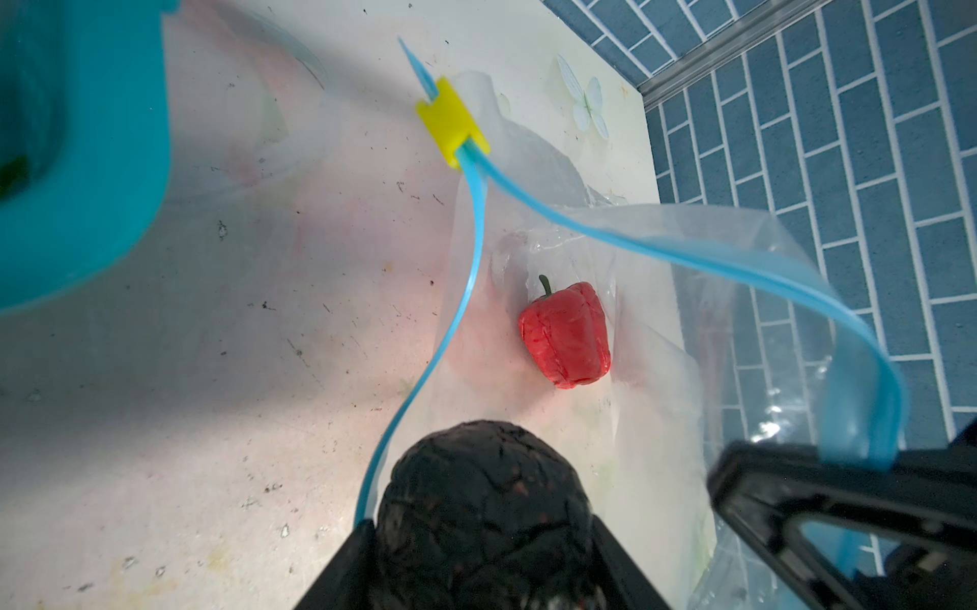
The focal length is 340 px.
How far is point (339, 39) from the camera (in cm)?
21.4
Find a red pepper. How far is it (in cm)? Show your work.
Location: (565, 333)
Edge pixels: (521, 336), (605, 325)
Span in pixels = √((605 − 521)² + (336 − 325)²) = 85 px
Real span ≈ 6.4 cm
Depth = focal length × real span / span in pixels = 340 × 6.4 / 85 = 25.6 cm
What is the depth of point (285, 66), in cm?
19.0
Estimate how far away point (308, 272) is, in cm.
18.4
